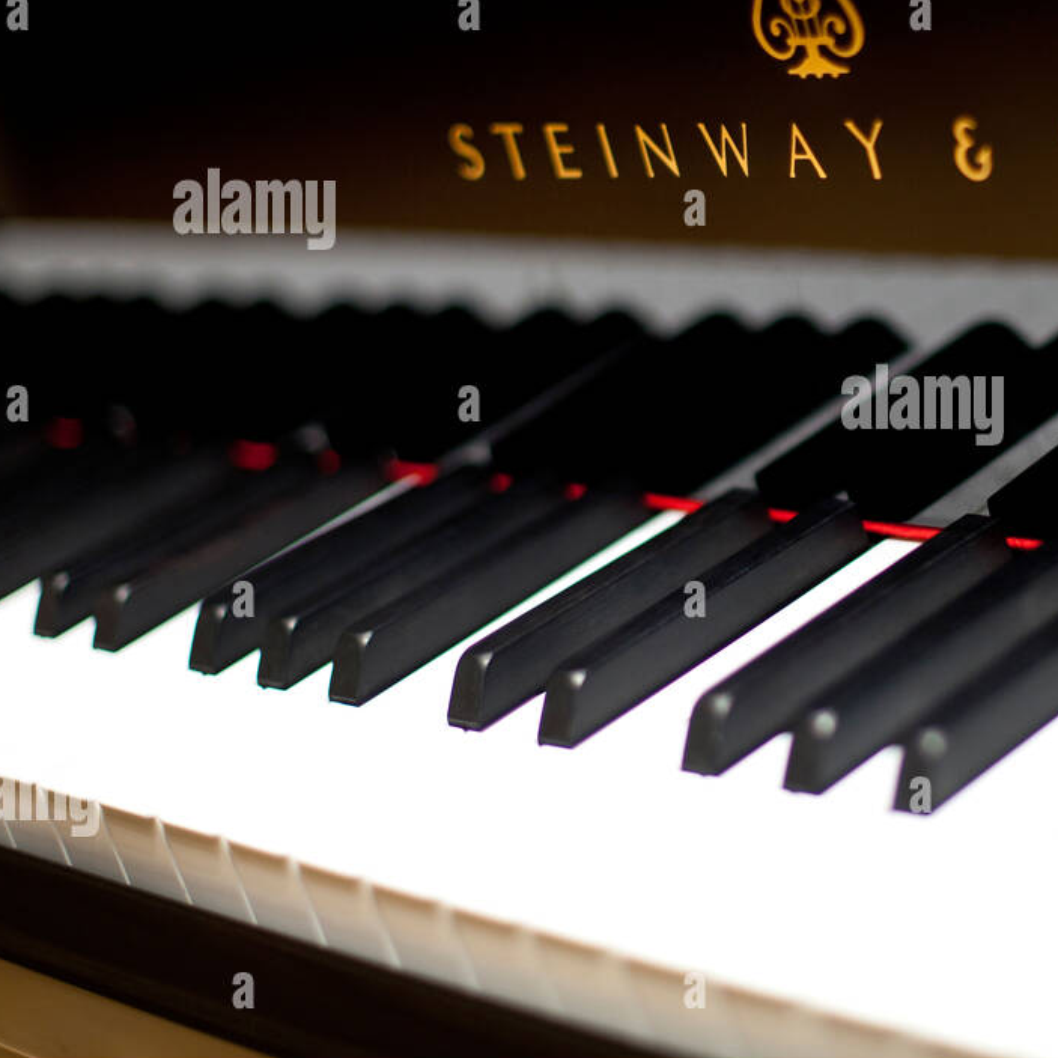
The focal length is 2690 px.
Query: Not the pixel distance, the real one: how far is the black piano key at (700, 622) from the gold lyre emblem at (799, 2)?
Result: roughly 13.6 centimeters
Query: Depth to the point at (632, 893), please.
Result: roughly 44.5 centimeters
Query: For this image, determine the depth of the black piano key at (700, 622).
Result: roughly 51.5 centimeters
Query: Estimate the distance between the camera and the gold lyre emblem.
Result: roughly 56.0 centimeters
